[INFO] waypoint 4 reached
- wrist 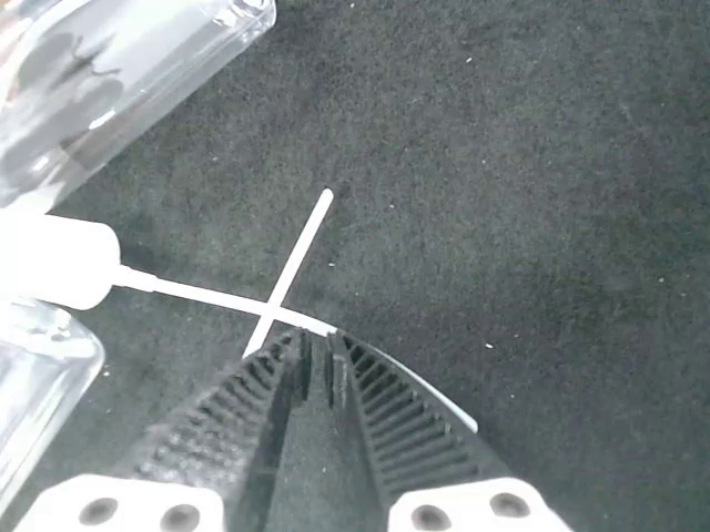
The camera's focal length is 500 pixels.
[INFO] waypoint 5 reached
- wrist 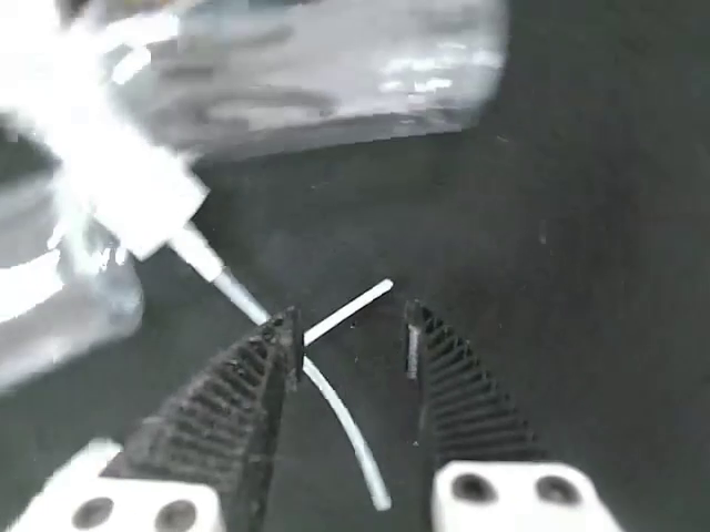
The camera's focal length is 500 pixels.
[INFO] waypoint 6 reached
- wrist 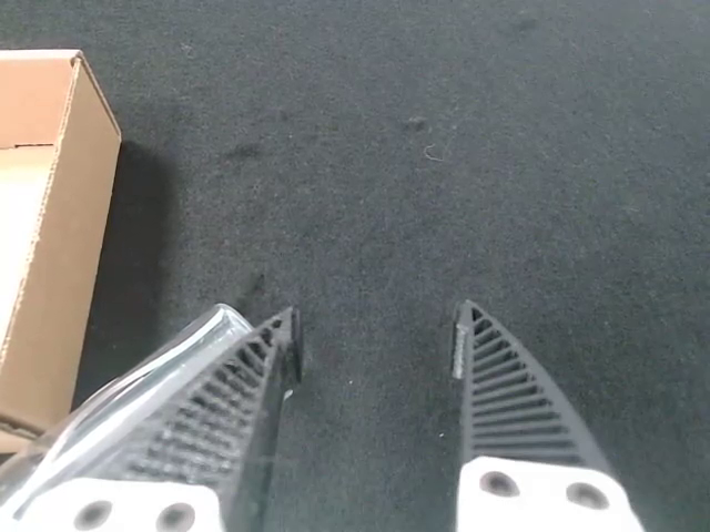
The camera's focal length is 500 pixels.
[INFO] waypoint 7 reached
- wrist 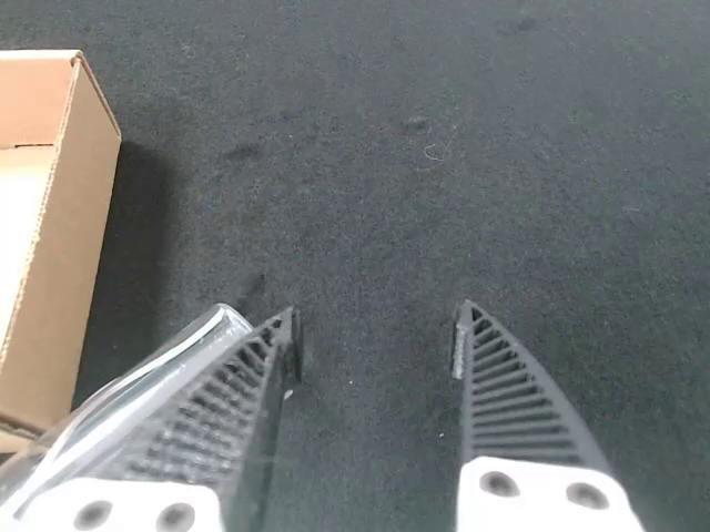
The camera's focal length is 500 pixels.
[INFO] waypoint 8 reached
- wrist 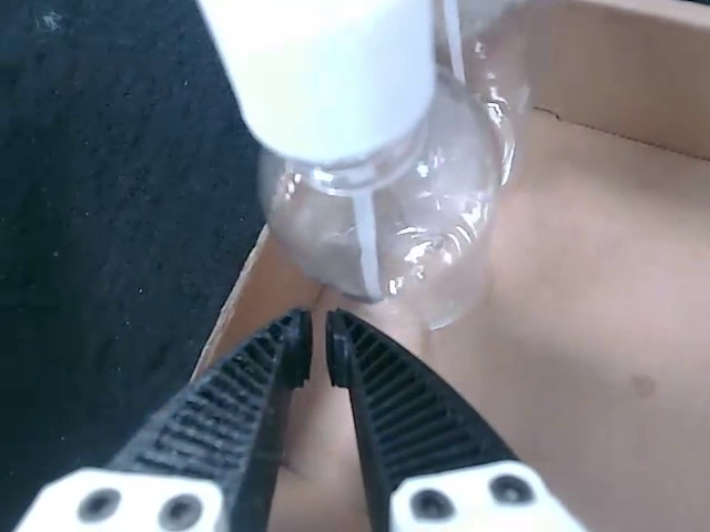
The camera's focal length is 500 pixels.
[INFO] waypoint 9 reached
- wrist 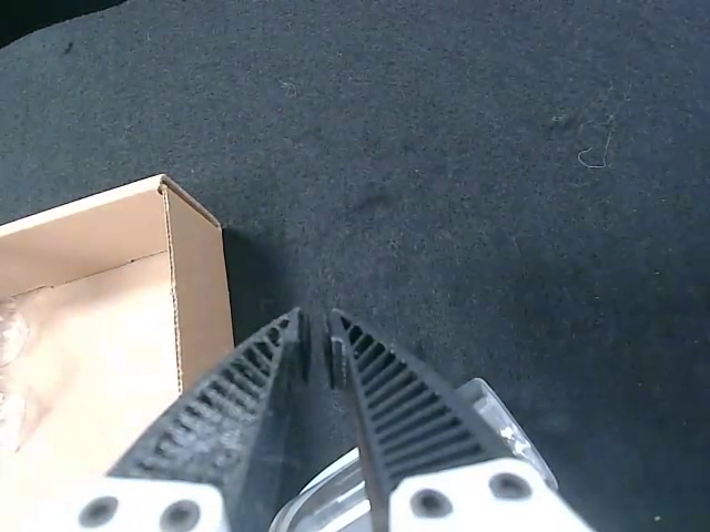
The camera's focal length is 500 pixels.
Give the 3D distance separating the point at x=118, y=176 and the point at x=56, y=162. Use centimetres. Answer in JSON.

{"answer_cm": 5.3}

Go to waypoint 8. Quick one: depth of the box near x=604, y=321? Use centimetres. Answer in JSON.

{"answer_cm": 15.0}

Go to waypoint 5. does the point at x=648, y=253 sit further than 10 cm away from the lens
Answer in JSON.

{"answer": true}

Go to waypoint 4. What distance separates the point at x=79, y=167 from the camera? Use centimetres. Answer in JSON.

{"answer_cm": 15.7}

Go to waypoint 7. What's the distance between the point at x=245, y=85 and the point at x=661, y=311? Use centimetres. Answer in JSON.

{"answer_cm": 22.7}

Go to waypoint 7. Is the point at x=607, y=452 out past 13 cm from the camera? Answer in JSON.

{"answer": true}

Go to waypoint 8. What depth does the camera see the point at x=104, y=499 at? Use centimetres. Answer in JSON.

{"answer_cm": 7.6}

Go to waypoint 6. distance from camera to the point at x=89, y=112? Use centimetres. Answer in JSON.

{"answer_cm": 21.1}

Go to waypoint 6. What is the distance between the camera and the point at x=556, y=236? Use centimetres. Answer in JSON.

{"answer_cm": 22.6}

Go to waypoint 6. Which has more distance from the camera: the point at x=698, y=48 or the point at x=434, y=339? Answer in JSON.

{"answer": "point at x=698, y=48"}

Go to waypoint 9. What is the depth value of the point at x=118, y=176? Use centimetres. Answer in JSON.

{"answer_cm": 29.7}

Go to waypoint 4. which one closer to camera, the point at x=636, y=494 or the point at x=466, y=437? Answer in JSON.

{"answer": "point at x=466, y=437"}

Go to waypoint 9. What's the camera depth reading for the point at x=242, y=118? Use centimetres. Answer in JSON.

{"answer_cm": 28.7}

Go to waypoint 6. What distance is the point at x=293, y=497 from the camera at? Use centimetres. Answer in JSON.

{"answer_cm": 17.4}

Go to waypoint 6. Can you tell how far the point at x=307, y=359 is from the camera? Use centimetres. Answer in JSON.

{"answer_cm": 19.7}

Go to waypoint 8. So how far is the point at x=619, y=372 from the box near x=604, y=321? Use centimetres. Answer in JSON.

{"answer_cm": 1.5}

